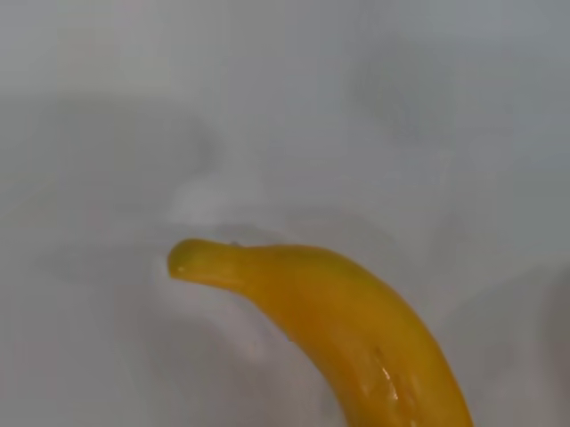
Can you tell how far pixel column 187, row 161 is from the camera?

about 25.8 cm

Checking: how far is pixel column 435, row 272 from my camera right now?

about 26.5 cm

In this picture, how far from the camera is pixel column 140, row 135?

about 25.7 cm

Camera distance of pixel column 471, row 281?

about 26.7 cm

